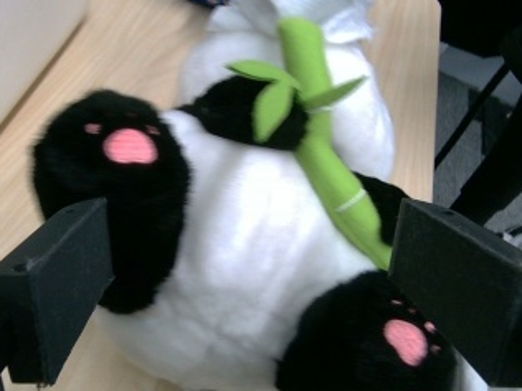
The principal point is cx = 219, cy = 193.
1. where is the green leaf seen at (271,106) relative to the camera? answer as x, y, z in centimetres, using x right, y down, z forward.
(2.1, -3.5, 14.2)
2. Compute the position of the plush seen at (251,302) relative to the camera in centimetres. Axis convention: x right, y down, z forward.
(1.2, 4.0, 13.0)
